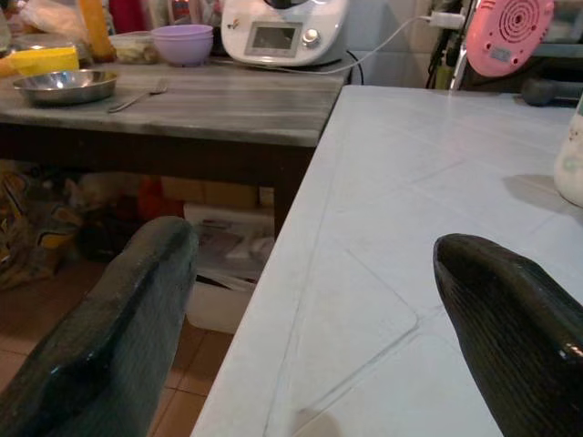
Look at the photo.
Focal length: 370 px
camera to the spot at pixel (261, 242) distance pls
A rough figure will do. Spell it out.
one thousand millimetres
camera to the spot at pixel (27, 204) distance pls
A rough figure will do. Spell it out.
one thousand one hundred forty-six millimetres
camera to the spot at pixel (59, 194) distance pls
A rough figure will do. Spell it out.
one thousand two hundred twenty-four millimetres
